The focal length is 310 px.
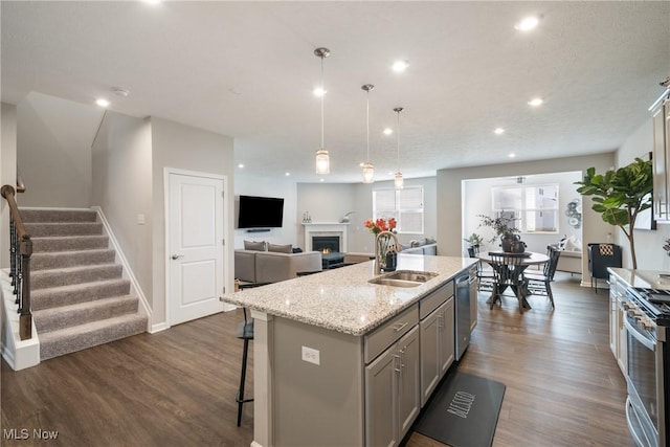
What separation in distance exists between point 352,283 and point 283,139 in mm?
3345

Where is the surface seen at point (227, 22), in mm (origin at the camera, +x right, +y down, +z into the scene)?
(-720, -1349, 2070)

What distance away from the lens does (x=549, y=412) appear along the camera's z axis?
7.48ft

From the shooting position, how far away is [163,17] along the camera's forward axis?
2020 mm

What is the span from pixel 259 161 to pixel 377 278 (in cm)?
512

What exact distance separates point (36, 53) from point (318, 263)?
196 inches

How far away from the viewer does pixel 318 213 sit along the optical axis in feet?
35.4

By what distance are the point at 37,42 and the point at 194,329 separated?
127 inches

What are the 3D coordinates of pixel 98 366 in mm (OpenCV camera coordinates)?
(-2273, 1381, 2969)

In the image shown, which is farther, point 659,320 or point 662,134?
point 662,134

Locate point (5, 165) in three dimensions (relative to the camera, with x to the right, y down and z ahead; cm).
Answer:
(-391, -68, 366)

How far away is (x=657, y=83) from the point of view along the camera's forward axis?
299 cm

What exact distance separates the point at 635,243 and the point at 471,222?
5048 mm

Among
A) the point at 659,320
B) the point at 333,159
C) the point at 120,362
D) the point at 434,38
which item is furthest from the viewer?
the point at 333,159

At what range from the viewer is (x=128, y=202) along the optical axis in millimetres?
4312

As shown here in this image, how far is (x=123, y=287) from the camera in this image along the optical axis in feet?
13.7

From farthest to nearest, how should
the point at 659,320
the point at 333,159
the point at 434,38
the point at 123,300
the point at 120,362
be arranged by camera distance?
the point at 333,159 > the point at 123,300 > the point at 120,362 > the point at 434,38 > the point at 659,320

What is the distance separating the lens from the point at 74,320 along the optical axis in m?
3.57

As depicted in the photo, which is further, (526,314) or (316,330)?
(526,314)

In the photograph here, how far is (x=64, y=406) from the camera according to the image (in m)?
2.34

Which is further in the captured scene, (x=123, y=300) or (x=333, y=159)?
(x=333, y=159)

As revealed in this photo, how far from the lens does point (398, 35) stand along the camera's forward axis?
219cm

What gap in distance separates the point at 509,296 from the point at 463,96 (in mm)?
3544
